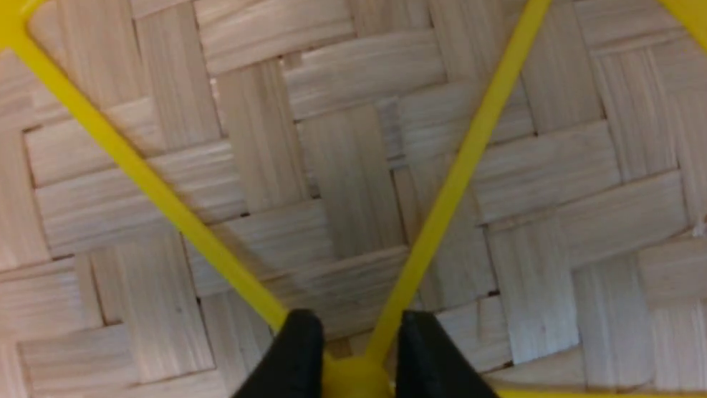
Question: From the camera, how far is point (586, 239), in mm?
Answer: 126 mm.

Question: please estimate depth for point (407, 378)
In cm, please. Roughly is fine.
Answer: 10 cm.

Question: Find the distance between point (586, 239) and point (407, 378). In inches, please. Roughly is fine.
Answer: 2 in.

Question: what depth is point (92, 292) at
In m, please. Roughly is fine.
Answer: 0.12 m.

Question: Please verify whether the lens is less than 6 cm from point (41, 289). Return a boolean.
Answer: False

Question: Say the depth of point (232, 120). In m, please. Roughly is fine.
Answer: 0.12 m.

